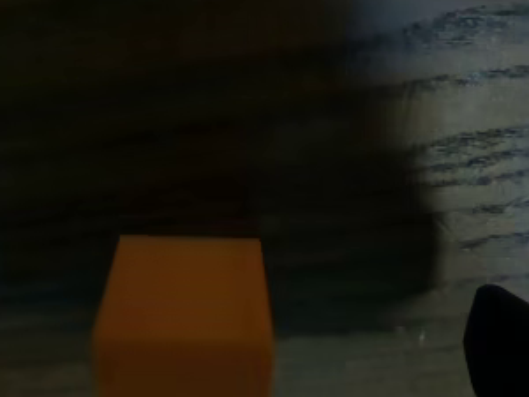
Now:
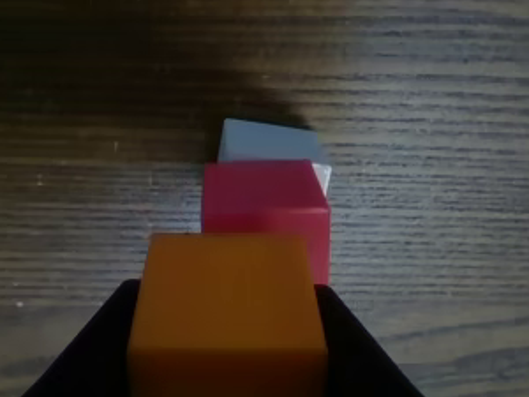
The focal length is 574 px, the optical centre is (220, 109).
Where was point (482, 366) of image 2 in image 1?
out of view
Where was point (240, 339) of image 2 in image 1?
moved
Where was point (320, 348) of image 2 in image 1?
on the gripper
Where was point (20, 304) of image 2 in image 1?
out of view
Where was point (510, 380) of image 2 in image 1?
out of view
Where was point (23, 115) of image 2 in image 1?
out of view
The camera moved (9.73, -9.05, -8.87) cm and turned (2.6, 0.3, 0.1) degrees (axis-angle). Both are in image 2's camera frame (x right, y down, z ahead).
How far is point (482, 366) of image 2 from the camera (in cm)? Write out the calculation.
In image 1: out of view, so can't triangulate
Depth by eye ~ 18.5 cm
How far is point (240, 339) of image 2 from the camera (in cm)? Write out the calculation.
In image 1: it moved, so can't triangulate
Depth by eye ~ 7.6 cm
